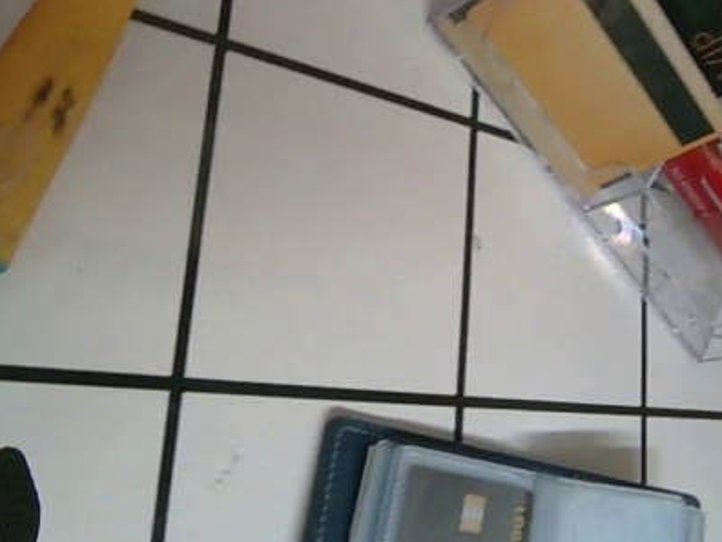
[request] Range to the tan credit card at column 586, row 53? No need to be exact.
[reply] 24 centimeters
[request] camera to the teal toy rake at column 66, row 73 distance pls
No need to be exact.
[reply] 16 centimeters
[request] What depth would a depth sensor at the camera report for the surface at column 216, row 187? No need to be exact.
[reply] 21 centimeters
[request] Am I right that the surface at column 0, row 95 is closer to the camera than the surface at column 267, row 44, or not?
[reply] yes
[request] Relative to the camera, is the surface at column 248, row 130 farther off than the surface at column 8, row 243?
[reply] yes
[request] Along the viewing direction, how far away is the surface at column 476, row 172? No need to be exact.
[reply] 26 centimeters
